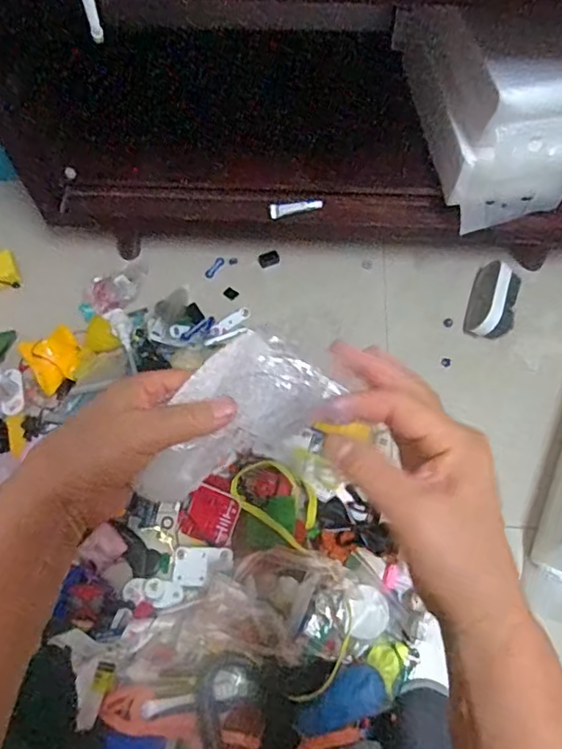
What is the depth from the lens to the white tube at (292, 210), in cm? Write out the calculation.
Edge pixels: (268, 211), (323, 206)
Real span across the view ~ 8.0 cm
Span in the image = sqrt((323 - 268)**2 + (211 - 206)**2) = 55 px
Focal length ~ 560 px
Distance from the camera = focal length * real span / span in the image = 560 * 8.0 / 55 = 81.5 cm
